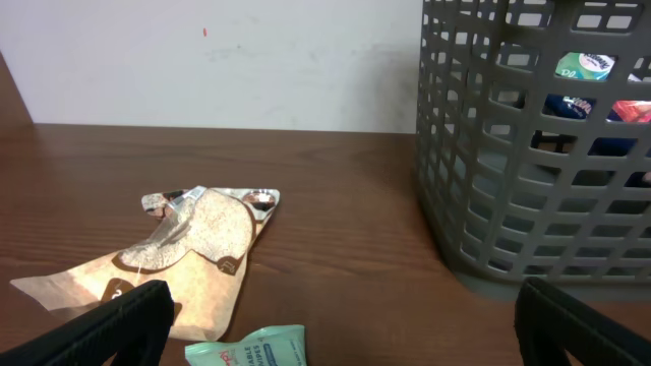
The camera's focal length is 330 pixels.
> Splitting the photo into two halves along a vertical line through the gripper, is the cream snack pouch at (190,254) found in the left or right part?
Left
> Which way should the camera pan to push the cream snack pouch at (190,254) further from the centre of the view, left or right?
Right
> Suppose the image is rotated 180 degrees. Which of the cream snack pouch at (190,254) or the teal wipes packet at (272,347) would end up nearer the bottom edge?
The cream snack pouch
